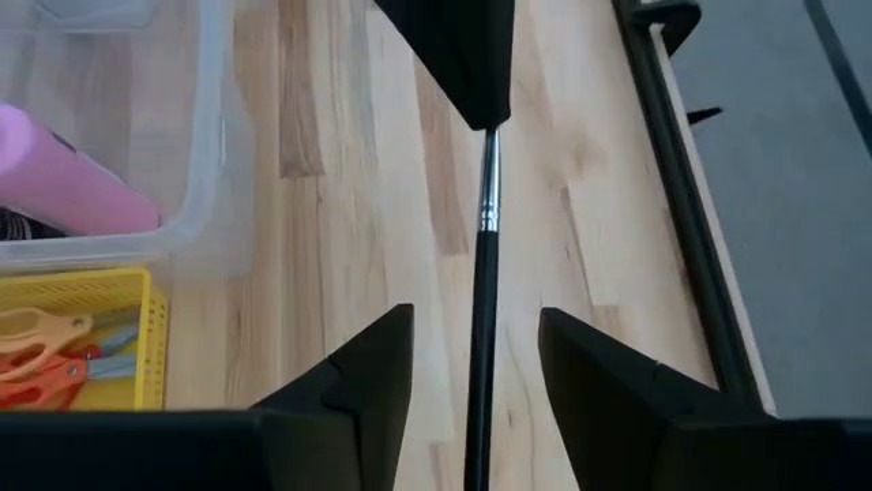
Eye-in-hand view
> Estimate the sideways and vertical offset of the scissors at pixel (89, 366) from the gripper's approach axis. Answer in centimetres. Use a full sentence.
In the gripper's frame, pointing the fingers straight at the scissors at pixel (89, 366) calls for a shift of 26.8 cm left and 14.1 cm down.
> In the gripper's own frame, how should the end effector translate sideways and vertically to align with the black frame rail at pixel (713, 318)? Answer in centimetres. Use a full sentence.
In the gripper's own frame, pointing the fingers straight at the black frame rail at pixel (713, 318) calls for a shift of 22.7 cm right and 13.4 cm down.
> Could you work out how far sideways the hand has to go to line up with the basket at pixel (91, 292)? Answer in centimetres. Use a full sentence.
The left/right gap between the gripper fingers and the basket at pixel (91, 292) measures 26.2 cm left.
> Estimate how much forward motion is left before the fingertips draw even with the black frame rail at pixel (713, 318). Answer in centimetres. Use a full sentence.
Along the gripper's pointing direction, the black frame rail at pixel (713, 318) lies ahead of the fingertips by 23.7 cm.
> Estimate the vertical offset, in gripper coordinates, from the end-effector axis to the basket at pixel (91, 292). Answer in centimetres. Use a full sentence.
The gripper's vertical error to the basket at pixel (91, 292), expressed in its own frame, is 8.8 cm down.
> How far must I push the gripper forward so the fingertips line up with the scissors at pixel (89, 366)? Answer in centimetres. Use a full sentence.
The along-axis distance from the fingertips to the scissors at pixel (89, 366) works out to 17.8 cm.
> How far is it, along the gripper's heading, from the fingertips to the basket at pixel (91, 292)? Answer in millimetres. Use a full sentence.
Along where the gripper points, the separation between its tips and the basket at pixel (91, 292) is 193 mm.
